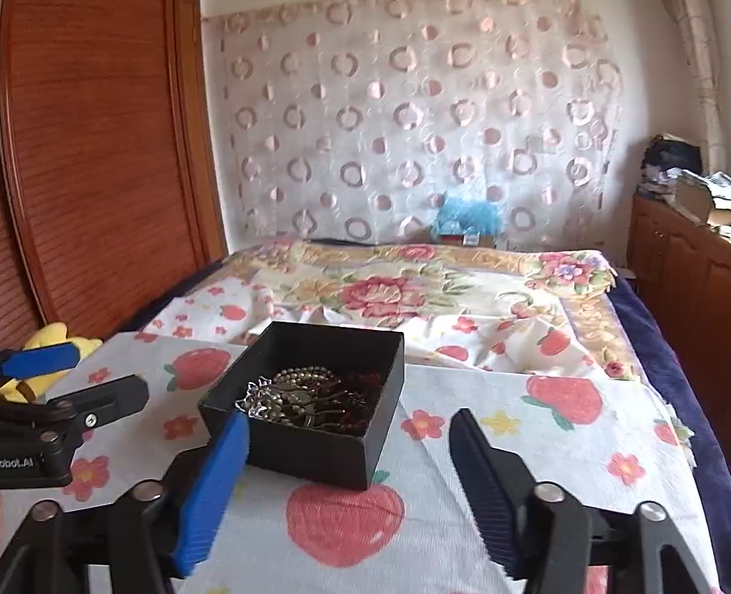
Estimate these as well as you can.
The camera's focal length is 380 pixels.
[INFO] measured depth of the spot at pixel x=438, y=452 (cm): 27.0
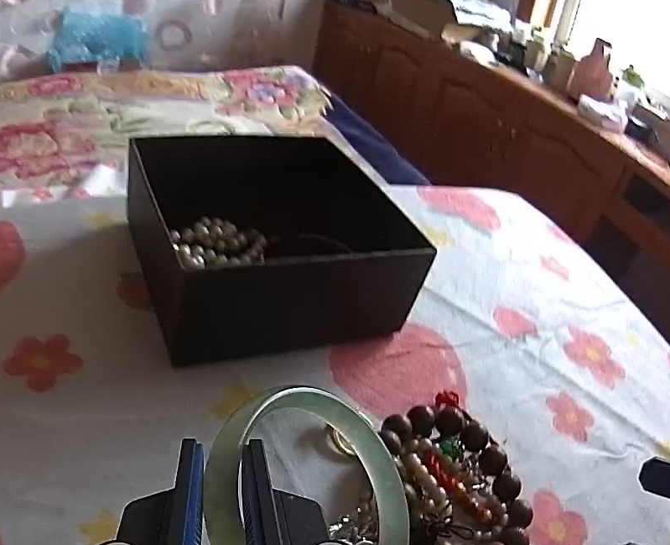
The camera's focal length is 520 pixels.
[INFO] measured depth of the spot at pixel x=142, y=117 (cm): 110.5
